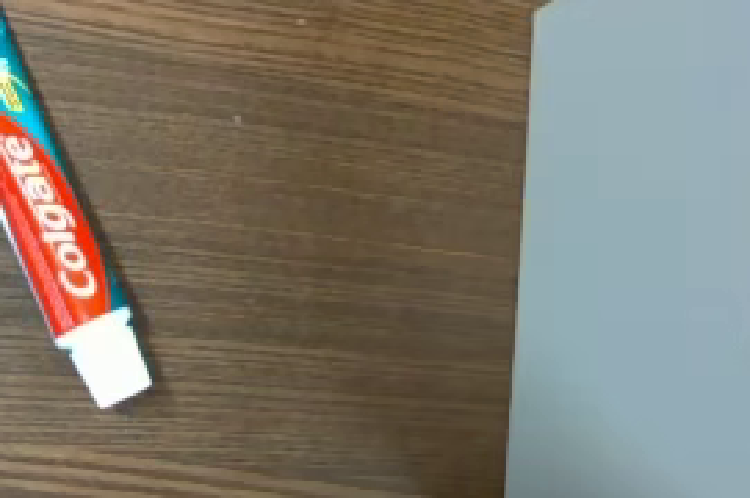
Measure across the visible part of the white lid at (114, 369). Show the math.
Real size ≈ 2.3 cm
Edge pixels: (91, 321), (129, 398)
Size in the image = √((129 - 91)² + (398 - 321)²) = 86 px
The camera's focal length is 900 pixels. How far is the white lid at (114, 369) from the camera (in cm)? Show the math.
Distance from the camera = focal length × real size / size in the image = 900 × 2.3 / 86 = 24.1 cm
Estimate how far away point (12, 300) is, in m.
0.253
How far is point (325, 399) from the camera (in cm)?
26.9
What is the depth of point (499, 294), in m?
0.285
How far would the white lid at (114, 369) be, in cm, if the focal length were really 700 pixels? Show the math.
Distance from the camera = focal length × real size / size in the image = 700 × 2.3 / 86 = 18.7 cm
